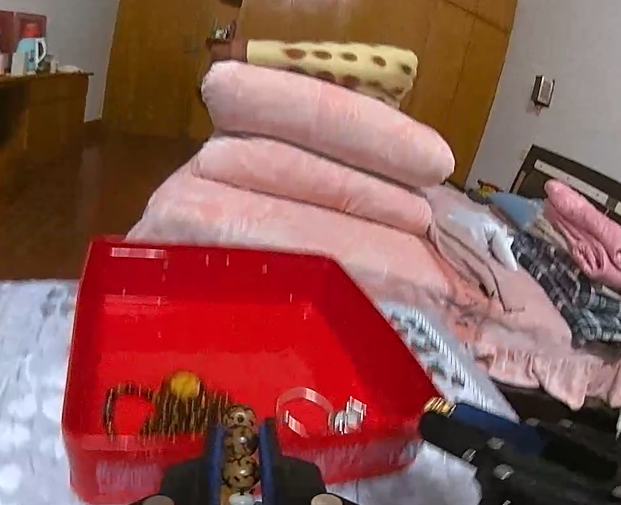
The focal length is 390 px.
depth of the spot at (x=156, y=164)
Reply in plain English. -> Around 9 feet.
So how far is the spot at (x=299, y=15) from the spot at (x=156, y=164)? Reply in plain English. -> Roughly 6 feet in a straight line.
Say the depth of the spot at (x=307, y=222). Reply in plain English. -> Its depth is about 3 feet.
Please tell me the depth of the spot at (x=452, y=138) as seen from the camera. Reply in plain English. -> It's 11 feet away.
